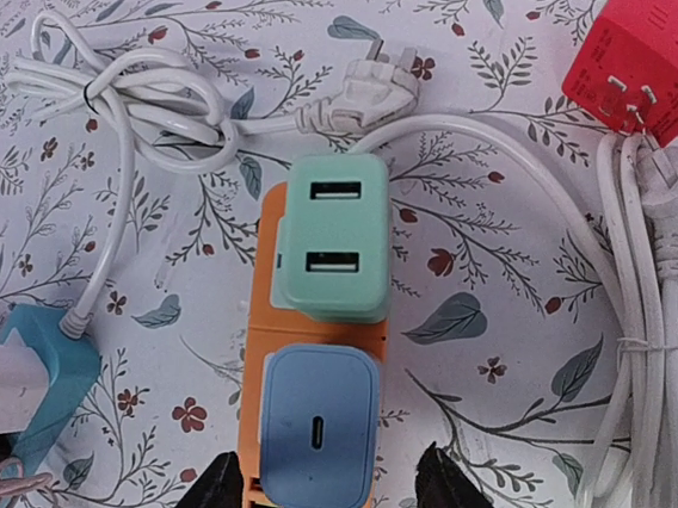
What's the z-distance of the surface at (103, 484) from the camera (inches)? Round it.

6 inches

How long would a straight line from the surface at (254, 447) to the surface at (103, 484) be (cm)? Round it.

11 centimeters

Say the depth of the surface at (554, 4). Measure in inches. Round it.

8 inches

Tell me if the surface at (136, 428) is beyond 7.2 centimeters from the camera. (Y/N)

Y

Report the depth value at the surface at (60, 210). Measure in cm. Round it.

20 centimeters

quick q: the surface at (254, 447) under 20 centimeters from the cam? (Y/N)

Y

